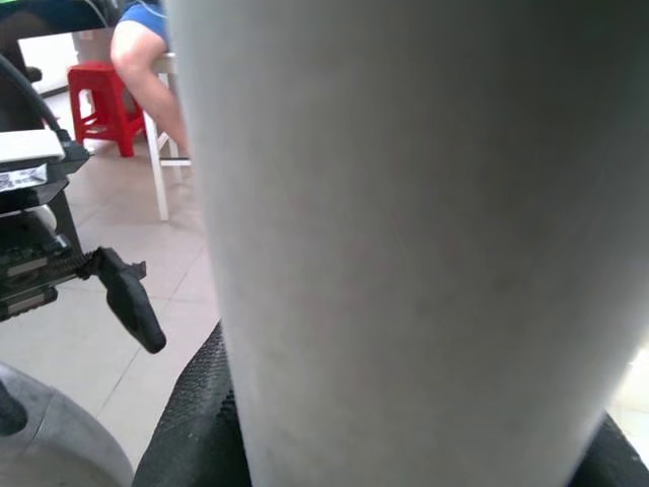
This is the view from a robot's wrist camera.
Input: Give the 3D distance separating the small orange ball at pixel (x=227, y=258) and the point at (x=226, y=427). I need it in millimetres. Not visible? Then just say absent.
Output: absent
Input: Measure the point at (x=67, y=247) to the leg at pixel (x=426, y=233), straight line. I need it in millimetres. Not visible? Then just say absent.
Output: 220 mm
